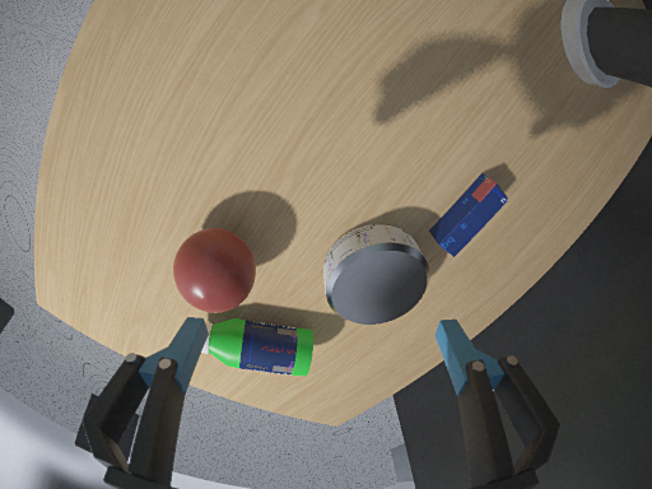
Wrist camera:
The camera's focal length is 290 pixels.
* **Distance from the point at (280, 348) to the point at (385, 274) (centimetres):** 11.5cm
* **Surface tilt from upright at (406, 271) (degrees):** 90°
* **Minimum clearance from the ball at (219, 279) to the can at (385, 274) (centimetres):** 5.3cm
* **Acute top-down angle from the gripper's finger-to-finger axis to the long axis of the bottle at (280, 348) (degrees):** 15°
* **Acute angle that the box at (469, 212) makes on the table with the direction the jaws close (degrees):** 54°
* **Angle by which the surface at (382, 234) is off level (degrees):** 90°
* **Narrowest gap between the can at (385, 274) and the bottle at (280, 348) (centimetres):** 4.2cm
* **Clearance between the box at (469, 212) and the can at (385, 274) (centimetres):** 1.5cm
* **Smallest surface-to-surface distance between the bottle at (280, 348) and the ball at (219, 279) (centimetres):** 4.0cm
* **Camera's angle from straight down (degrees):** 33°
